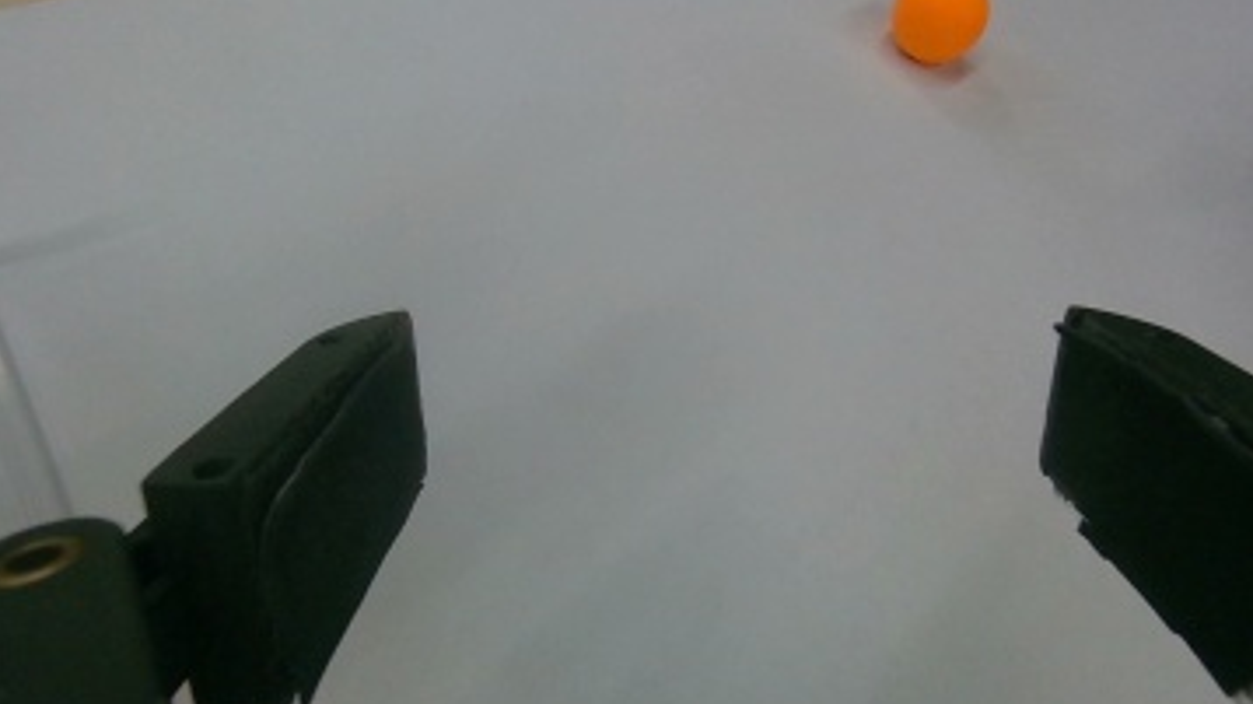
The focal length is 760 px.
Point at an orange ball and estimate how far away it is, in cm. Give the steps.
Location: (939, 22)
Edges: (894, 15), (988, 15)
Size in the image = 988 - 894 = 94 px
Physical size ≈ 3.8 cm
Depth = focal length * physical size / size in the image = 760 * 3.8 / 94 = 30.7 cm
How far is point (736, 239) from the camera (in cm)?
26.0
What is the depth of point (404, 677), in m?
0.169
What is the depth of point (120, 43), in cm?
26.2
